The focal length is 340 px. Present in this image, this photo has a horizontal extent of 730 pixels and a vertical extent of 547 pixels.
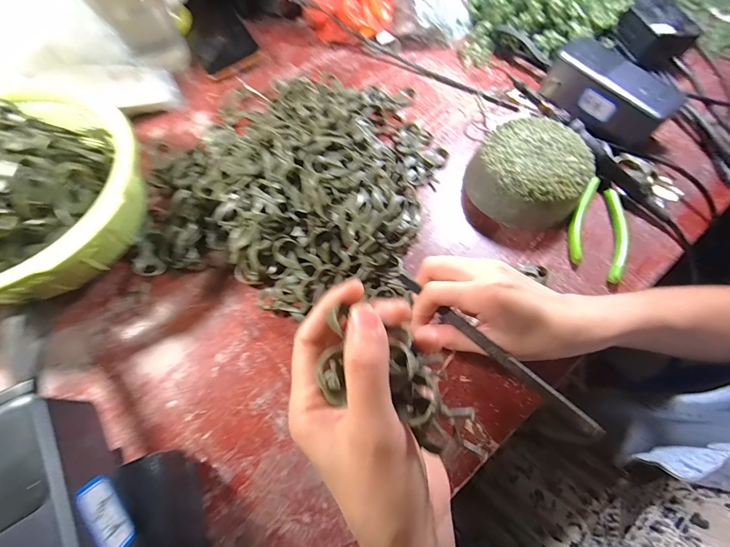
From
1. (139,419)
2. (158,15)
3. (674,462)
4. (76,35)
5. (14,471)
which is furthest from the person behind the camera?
(158,15)

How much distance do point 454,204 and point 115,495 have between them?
333mm

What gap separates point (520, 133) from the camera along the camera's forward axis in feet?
1.057

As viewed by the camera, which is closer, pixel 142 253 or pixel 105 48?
pixel 142 253

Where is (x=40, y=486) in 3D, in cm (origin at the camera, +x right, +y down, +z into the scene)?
(-14.7, 9.7, 15.2)

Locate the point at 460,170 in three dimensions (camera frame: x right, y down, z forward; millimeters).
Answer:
(101, -109, 356)

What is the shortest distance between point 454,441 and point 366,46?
0.453m

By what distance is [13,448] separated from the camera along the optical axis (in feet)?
0.517

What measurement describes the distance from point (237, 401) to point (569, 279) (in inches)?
11.99

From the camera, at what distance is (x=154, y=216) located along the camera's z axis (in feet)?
1.056

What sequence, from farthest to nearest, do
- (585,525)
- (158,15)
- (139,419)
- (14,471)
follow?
(158,15), (585,525), (139,419), (14,471)

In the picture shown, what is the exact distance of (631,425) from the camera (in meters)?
0.310

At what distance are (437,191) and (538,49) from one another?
23.6 cm

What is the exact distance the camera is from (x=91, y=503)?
0.166 metres

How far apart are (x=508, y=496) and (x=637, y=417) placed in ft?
0.467

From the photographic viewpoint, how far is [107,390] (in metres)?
0.260

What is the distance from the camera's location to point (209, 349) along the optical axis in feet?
0.907

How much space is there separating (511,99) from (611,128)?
11.0 centimetres

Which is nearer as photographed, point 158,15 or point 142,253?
point 142,253

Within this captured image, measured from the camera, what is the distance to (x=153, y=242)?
0.307 meters

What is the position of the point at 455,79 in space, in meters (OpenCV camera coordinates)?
(0.112, -0.241, 0.416)

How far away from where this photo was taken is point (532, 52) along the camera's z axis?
1.339 feet

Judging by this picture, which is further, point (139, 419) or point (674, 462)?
point (139, 419)
